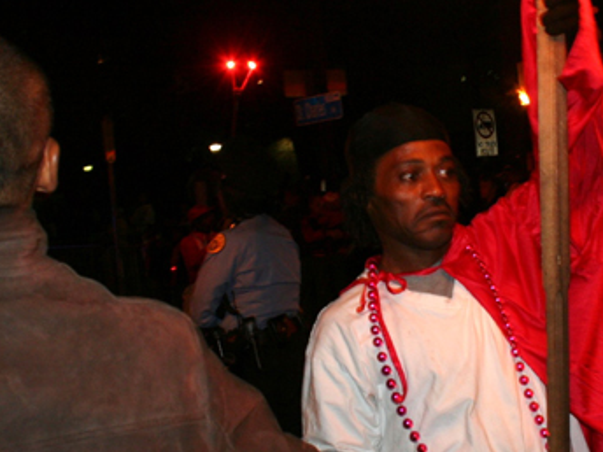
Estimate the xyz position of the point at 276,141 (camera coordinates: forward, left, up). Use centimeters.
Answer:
(3319, 77, 272)

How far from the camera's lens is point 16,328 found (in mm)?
1600

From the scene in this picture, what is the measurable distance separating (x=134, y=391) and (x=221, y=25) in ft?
97.2

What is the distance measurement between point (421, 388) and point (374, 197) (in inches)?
24.7

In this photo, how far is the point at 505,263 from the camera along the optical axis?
270 centimetres

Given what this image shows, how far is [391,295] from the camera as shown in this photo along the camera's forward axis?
2.62m

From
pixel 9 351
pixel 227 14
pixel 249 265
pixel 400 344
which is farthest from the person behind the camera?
pixel 227 14

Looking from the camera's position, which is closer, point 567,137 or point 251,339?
point 567,137

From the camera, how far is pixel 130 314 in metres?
1.73

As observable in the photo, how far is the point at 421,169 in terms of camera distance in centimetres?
280

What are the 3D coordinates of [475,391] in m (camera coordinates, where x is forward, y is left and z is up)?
(2.46, -0.42, -0.41)

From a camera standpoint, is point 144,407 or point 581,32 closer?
point 144,407

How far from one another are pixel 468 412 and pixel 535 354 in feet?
0.82

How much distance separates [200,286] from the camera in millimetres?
5703

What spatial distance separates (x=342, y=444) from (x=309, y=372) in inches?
8.7

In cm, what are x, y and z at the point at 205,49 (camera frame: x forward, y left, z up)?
(3220, 286, 540)

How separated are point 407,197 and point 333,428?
0.69 m

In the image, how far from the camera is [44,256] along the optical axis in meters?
1.75

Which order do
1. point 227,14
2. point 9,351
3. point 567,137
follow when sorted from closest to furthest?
point 9,351
point 567,137
point 227,14

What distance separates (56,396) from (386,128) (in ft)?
4.90

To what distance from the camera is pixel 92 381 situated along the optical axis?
164cm

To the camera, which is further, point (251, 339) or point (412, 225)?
point (251, 339)

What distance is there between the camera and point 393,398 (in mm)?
2472
